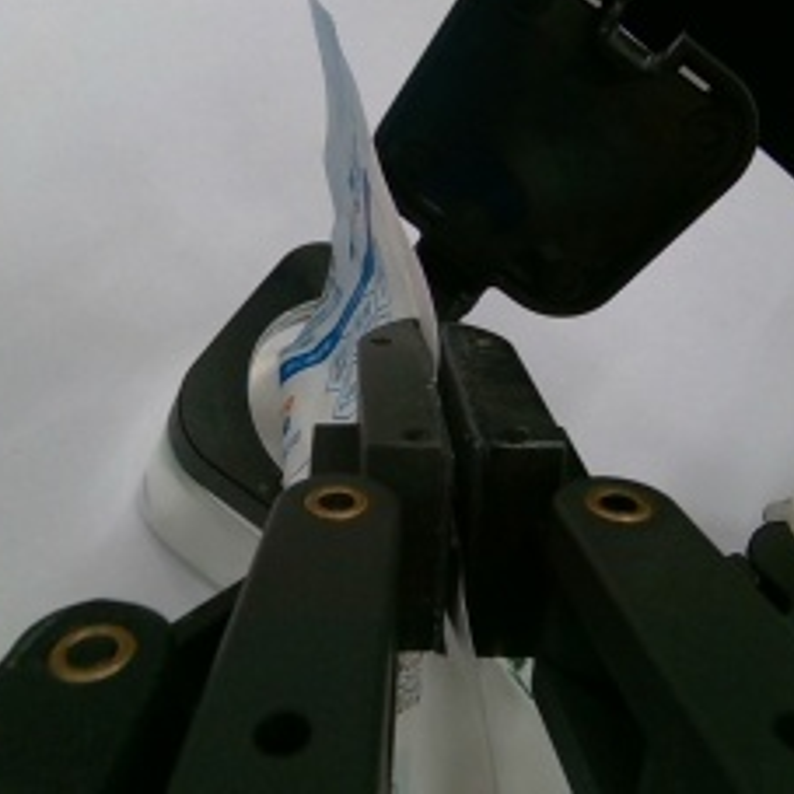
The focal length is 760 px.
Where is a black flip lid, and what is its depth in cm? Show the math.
Location: (568, 138)
Edges: (422, 64), (658, 250)
Apparent size = sqrt((658 - 422)^2 + (250 - 64)^2) = 300 px
Real size: about 7.1 cm
Depth = focal length * real size / apparent size = 760 * 7.1 / 300 = 18.0 cm
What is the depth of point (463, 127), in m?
0.181
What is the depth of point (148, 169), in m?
0.289
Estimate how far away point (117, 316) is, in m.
0.259
